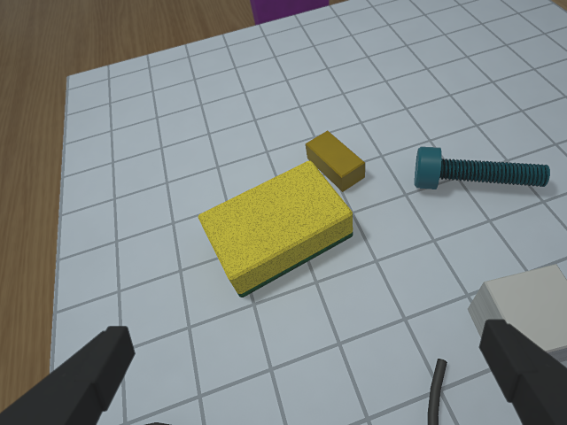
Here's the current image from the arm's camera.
Input: From this vantage point, how far off is the bolt at pixel [474, 171]?
Output: The camera is 33.2 centimeters from the bolt at pixel [474, 171].
Input: From this vantage point, how far off is the spot at pixel [33, 203]?
Output: The camera is 130.9 centimeters from the spot at pixel [33, 203].
Input: From this vantage point, how far off is the sponge at pixel [276, 227]?
Output: The camera is 31.9 centimeters from the sponge at pixel [276, 227].
Input: From this vantage point, how far off is the block at pixel [539, 311]?
Output: The camera is 23.3 centimeters from the block at pixel [539, 311].
